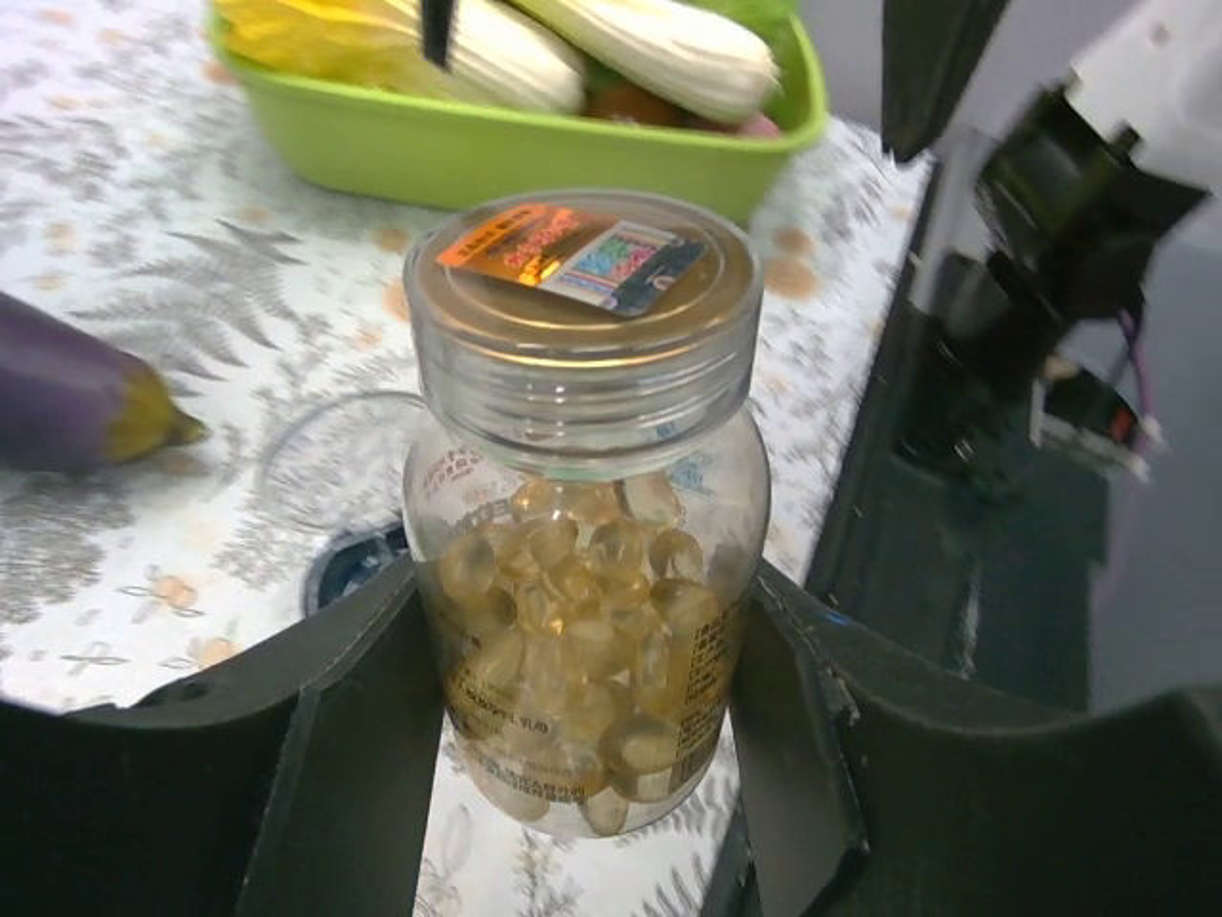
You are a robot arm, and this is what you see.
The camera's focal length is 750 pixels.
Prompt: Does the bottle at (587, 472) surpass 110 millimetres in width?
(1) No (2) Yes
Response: (1) No

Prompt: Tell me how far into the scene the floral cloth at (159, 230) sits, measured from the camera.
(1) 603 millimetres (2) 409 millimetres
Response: (2) 409 millimetres

